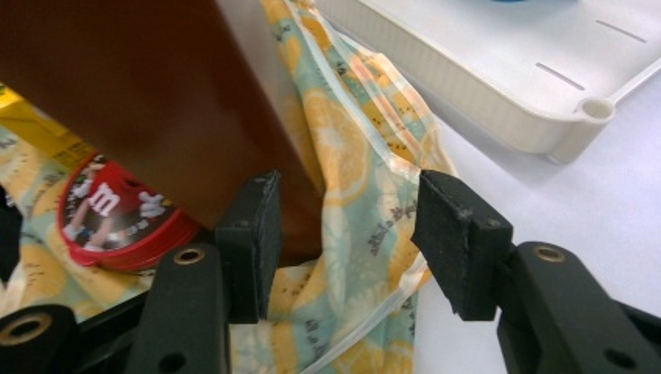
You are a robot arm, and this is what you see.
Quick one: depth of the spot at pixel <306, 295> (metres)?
0.131
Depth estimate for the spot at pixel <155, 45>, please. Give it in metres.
0.067
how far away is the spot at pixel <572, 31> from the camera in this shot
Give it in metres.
0.246
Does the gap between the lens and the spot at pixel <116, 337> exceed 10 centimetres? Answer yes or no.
No.
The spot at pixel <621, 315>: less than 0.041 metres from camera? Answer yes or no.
No.
